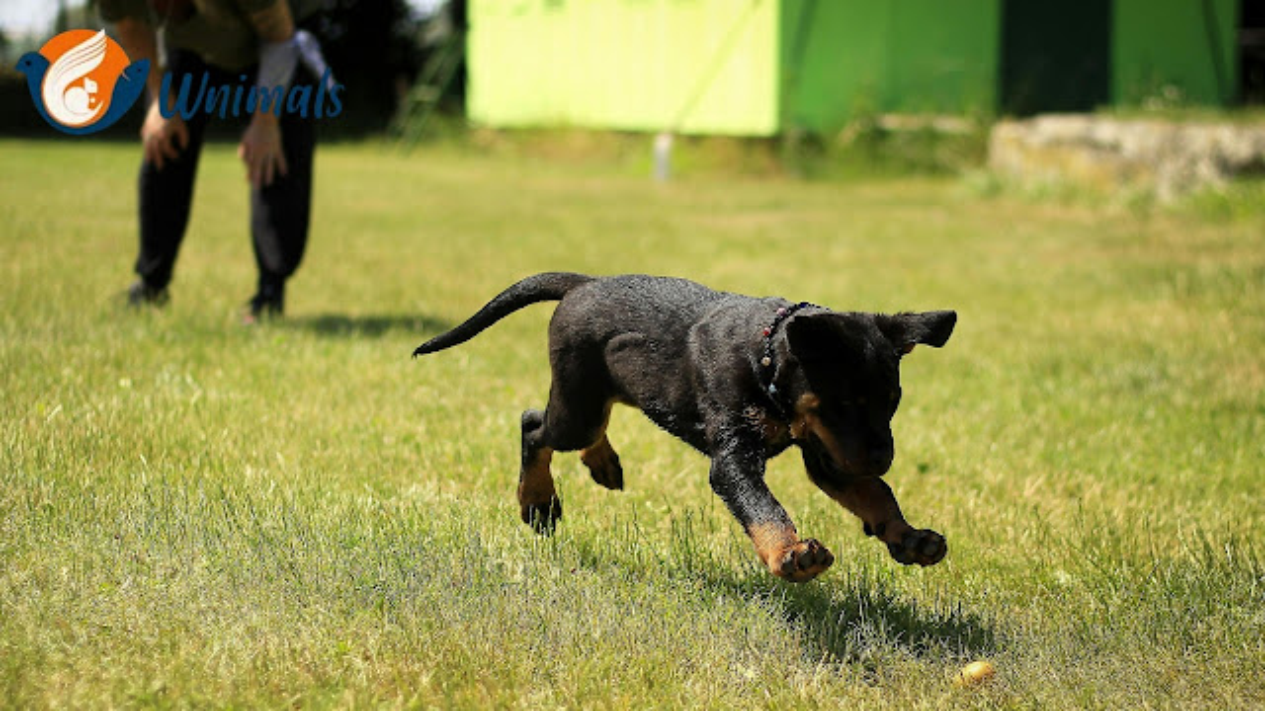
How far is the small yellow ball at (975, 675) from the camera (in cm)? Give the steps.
Edges: (954, 679), (994, 667)
Actual span ~ 10.1 cm
Apparent span = sqrt((994 - 954)**2 + (679 - 667)**2) = 42 px
Focal length ~ 1490 px
Depth = focal length * actual span / apparent span = 1490 * 10.1 / 42 = 358.3 cm
